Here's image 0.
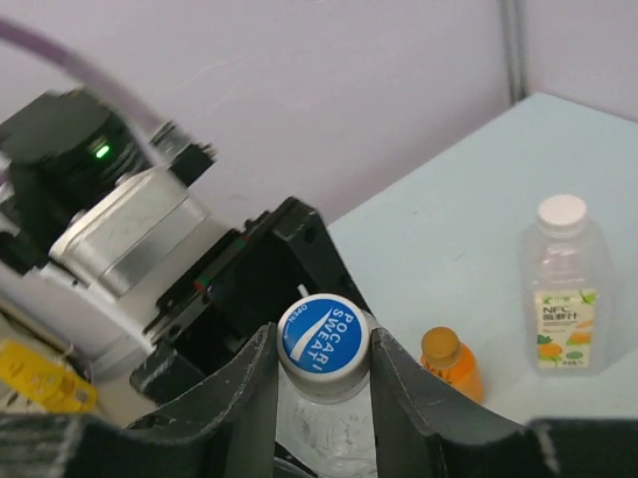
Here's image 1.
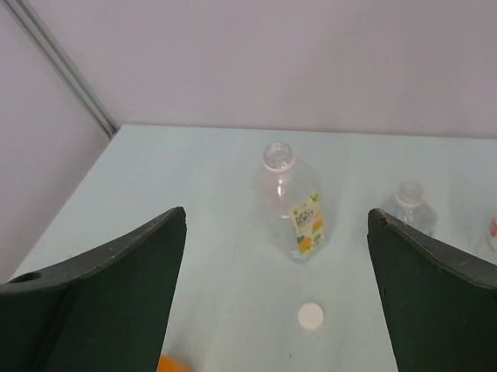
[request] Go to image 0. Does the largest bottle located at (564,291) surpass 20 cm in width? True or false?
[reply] false
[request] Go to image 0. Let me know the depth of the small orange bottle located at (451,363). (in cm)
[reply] I'd say 47.4 cm.
